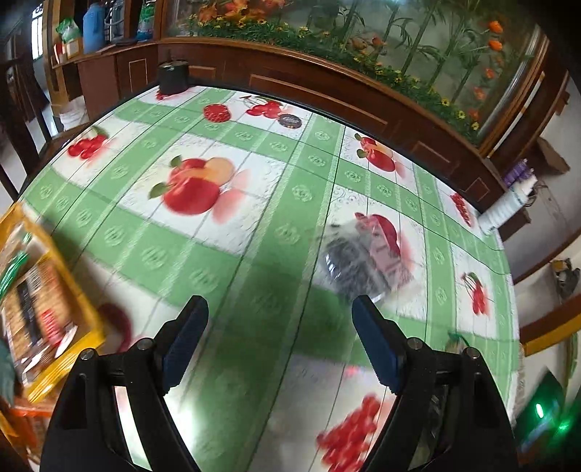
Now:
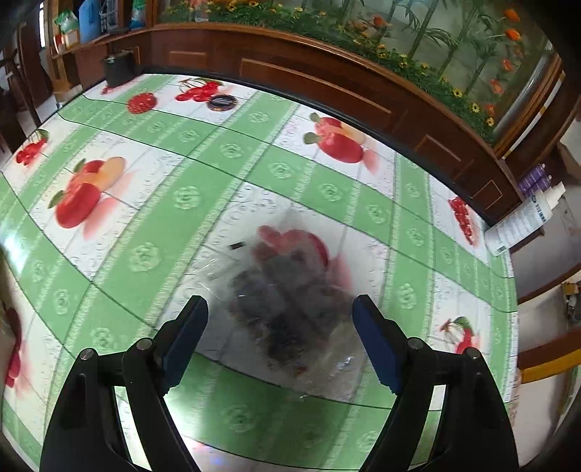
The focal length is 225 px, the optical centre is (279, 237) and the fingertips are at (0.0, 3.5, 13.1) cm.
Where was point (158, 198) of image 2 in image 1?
[281, 192]
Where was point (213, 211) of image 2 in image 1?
[323, 203]
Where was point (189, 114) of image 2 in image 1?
[268, 128]
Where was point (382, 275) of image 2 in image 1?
[423, 243]
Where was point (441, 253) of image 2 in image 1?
[452, 231]
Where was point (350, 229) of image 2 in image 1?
[401, 214]
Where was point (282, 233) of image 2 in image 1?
[368, 217]
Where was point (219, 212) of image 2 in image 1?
[327, 203]
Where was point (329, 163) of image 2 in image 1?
[377, 172]
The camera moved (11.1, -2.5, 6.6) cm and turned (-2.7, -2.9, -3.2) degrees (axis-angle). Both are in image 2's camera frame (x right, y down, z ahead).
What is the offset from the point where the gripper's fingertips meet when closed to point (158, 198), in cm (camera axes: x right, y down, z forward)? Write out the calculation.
Same point in image 1: (281, 192)
Lens distortion: too large to triangulate
Depth ≈ 15.7 cm
Right of the camera ≈ -9.5 cm
Down from the camera ≈ -3.1 cm
From the fingertips = (right, down, depth) - fingertips = (-9.5, -3.1, 15.7) - (0.0, 3.5, 13.1) = (-9.5, -6.6, 2.6) cm
Would closing now pinch that exact spot? no
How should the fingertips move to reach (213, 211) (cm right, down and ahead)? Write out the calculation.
Same point in image 1: (323, 203)
Lens distortion: small
Without the rotation = (323, 203) rotated by (2.7, 2.9, 3.2) degrees = (338, 195)
Shift in x = 338 - 213 = 125 px
Pixels from centre = 338 - 279 = 59 px
Depth = (focal length · move right - pixels from centre · move ahead) / shift = (225 · 11.1 - 59 · 6.6) / 125 = (2497.5 - 389.4) / 125 = 2108.1 / 125 = 16.9 cm
Right of the camera ≈ -5.1 cm
Down from the camera ≈ -2.0 cm
From the fingertips = (right, down, depth) - fingertips = (-5.1, -2.0, 16.9) - (0.0, 3.5, 13.1) = (-5.1, -5.5, 3.8) cm
Would closing now pinch that exact spot? no
